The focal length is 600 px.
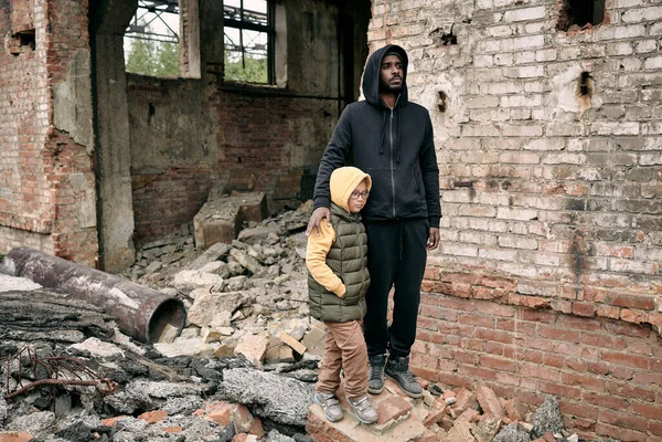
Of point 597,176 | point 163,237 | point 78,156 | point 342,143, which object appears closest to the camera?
point 342,143

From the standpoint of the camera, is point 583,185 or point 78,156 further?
point 78,156

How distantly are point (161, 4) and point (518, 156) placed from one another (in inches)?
480

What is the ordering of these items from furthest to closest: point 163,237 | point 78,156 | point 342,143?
1. point 163,237
2. point 78,156
3. point 342,143

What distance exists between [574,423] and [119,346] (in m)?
3.72

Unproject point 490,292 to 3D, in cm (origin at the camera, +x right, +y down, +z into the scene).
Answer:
(121, 54, 455)

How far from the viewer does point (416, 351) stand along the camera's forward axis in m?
4.98

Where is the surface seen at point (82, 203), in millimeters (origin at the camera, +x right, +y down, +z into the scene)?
(-3260, -224, 7844)

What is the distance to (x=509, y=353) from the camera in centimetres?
459

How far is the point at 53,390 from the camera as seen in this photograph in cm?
389

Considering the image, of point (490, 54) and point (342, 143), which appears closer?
point (342, 143)

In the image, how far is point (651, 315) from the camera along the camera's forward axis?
4016mm

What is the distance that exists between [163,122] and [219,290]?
3389 millimetres

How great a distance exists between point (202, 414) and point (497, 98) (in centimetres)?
299

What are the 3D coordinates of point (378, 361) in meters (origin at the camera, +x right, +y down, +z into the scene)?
(0.29, 0.84, 3.58)

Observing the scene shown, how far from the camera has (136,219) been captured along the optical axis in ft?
29.5

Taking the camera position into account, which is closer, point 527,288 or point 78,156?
point 527,288

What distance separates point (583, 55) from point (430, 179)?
4.94 feet

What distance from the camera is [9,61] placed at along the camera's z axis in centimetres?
804

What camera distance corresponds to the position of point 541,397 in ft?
14.8

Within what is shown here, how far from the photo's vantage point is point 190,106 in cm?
959

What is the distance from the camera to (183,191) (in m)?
9.62

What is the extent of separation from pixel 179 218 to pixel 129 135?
155cm
